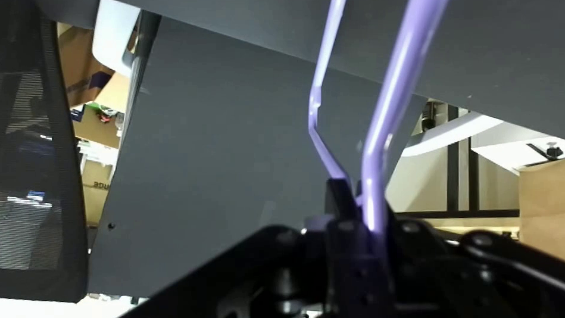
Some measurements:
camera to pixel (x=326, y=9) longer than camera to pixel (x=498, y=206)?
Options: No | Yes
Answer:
No
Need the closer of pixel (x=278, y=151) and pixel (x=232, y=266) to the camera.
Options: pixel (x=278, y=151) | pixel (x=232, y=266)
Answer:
pixel (x=232, y=266)
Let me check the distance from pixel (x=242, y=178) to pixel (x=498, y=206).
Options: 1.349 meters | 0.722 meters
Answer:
1.349 meters
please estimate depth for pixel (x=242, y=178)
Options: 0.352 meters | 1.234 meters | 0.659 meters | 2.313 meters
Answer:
0.659 meters
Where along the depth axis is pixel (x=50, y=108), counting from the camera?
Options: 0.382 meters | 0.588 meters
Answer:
0.588 meters
